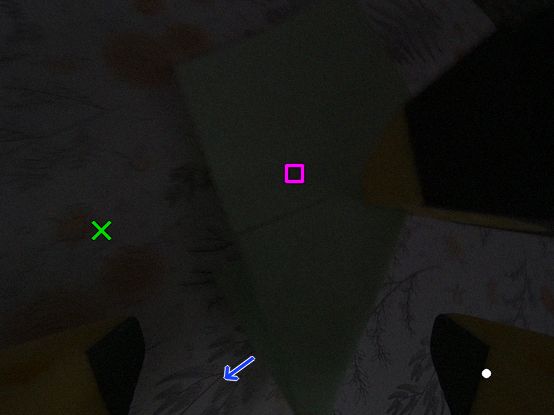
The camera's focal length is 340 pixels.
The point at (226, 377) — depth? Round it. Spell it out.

Seventeen centimetres

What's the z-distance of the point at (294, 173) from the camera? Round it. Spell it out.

Sixteen centimetres

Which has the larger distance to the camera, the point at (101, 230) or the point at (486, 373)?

The point at (101, 230)

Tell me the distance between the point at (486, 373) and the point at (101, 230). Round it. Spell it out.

Seventeen centimetres

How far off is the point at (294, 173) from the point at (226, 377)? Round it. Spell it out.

Eleven centimetres

